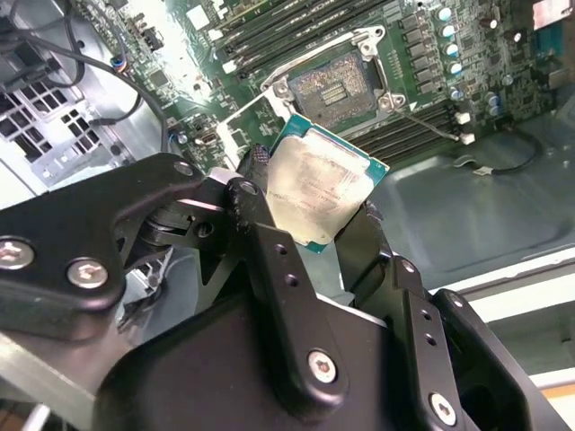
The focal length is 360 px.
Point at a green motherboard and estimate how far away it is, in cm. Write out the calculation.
Pixel: (390, 74)
Endpoints: (142, 85), (548, 85)
Size in pixels = 548 - 142 = 406 px
Actual size ≈ 31.6 cm
Depth = focal length * actual size / size in pixels = 360 * 31.6 / 406 = 28.0 cm
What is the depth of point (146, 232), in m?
0.099
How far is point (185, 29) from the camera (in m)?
0.263
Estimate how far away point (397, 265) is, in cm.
11.7
